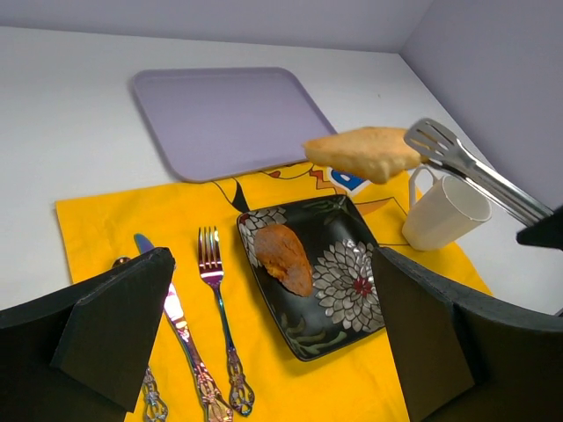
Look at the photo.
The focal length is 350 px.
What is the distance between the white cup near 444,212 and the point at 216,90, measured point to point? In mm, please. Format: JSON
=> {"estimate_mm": 404}
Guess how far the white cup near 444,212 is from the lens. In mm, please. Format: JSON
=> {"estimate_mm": 467}
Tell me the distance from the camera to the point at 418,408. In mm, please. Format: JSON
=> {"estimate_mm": 99}
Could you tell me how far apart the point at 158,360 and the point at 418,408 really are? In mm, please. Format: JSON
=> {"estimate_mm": 295}
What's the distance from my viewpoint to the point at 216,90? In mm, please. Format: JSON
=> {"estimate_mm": 574}
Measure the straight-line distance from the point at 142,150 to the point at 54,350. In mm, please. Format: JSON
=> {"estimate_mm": 426}
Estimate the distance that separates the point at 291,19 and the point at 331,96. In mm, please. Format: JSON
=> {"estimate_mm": 179}
